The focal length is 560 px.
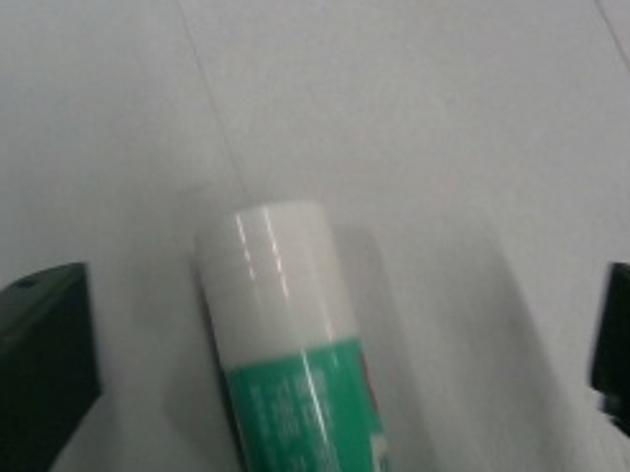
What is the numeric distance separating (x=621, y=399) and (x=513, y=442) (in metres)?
0.035

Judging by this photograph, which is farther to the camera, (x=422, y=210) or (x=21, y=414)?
(x=422, y=210)

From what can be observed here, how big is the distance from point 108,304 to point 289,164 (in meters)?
0.049

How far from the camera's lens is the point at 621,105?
128 millimetres

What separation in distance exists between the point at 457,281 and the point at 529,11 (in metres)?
0.065

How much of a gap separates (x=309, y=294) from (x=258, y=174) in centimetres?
3.6

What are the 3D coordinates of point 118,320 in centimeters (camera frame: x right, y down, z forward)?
(-4.1, 1.8, 11.5)

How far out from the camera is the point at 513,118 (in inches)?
4.98

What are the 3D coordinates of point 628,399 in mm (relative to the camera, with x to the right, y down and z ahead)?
(46, 24, 83)

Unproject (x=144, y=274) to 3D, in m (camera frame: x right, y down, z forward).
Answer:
(-0.036, 0.008, 0.117)

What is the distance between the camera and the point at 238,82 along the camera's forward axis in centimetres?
12.5

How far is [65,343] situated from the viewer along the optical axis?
79 millimetres

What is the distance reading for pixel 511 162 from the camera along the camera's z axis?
4.91 inches

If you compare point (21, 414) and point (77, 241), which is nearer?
point (21, 414)

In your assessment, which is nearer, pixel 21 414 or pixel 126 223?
pixel 21 414

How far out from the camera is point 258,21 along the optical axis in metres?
0.128

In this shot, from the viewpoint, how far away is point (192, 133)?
0.122 metres

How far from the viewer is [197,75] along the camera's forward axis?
12.5cm

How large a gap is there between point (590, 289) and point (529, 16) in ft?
0.209

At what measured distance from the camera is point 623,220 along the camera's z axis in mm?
124
